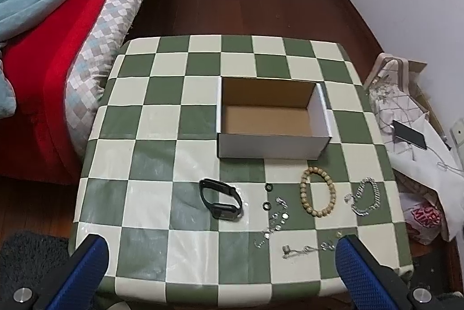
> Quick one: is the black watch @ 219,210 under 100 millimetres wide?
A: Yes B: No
A
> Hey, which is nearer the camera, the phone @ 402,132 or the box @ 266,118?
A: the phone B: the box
B
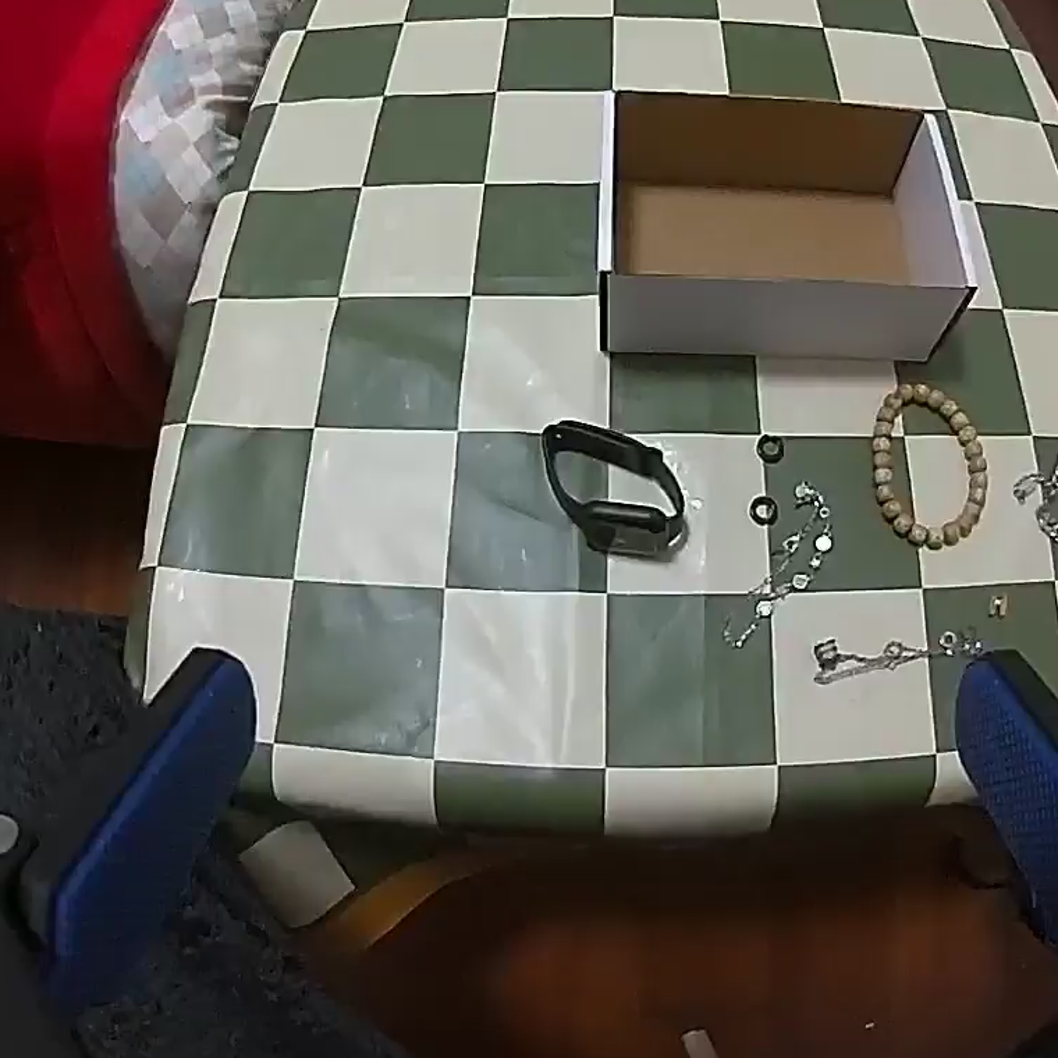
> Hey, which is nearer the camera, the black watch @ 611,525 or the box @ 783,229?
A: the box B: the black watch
B
